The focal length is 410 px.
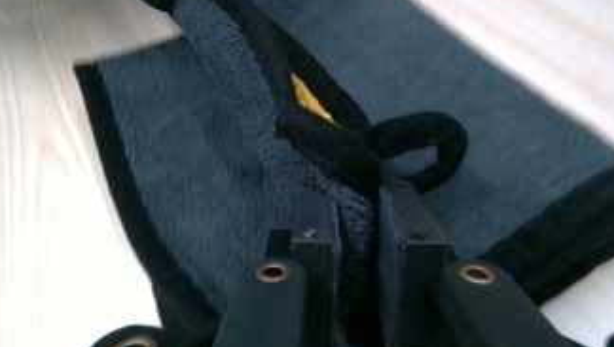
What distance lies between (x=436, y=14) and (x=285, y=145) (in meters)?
0.151

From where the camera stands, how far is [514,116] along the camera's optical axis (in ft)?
0.544

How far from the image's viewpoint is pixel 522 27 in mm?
200

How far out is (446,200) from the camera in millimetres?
137

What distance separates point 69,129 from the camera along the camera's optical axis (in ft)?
0.659

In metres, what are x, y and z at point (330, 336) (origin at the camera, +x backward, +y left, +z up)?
(-0.075, -0.004, -0.030)

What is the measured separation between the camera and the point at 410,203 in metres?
0.085

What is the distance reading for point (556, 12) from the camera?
0.204 metres

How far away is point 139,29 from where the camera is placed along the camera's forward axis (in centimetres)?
24.4

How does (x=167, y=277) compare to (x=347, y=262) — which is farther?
(x=167, y=277)

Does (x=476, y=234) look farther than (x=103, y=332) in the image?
No

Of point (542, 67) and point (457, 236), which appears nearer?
point (457, 236)

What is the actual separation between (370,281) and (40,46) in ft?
0.836

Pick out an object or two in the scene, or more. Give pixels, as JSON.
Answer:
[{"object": "yellow tag", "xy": [307, 97]}]

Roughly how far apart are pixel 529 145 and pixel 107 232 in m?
0.167

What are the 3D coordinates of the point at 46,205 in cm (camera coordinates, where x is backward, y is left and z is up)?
(-17.5, 11.1, -1.4)

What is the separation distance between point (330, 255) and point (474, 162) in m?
0.101

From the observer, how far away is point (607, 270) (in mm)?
129
